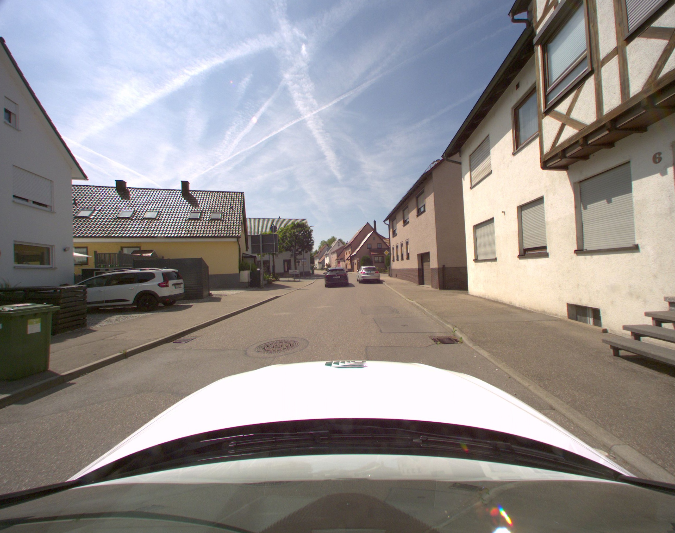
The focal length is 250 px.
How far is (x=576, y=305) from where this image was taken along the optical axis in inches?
213

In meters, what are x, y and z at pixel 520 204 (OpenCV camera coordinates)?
(4.93, -1.66, 6.97)

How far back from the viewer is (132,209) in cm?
1907

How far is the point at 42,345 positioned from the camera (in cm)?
394

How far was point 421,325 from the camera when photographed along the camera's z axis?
6.26 metres

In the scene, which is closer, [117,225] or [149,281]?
[149,281]

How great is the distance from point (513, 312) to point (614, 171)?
3.59 meters

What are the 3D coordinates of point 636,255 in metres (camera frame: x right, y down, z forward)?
(4.70, -0.16, 4.03)

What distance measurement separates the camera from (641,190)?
12.8 feet

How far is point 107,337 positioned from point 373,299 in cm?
871

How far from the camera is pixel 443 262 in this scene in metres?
14.0

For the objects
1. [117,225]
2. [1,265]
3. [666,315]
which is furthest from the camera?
[117,225]

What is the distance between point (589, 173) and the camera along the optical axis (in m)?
4.79

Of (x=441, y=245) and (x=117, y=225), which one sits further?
(x=117, y=225)

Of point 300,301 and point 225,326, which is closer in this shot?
point 225,326

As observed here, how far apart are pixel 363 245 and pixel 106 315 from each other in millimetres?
43764

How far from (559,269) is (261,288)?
17.2m

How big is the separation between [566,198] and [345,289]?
38.3 feet

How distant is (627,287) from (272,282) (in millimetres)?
22454

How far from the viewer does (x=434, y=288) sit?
1404cm

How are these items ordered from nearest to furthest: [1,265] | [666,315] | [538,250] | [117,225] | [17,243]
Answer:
1. [666,315]
2. [538,250]
3. [1,265]
4. [17,243]
5. [117,225]

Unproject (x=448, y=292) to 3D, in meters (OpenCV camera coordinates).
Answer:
(4.96, 1.28, 11.77)

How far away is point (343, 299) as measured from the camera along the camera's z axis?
450 inches
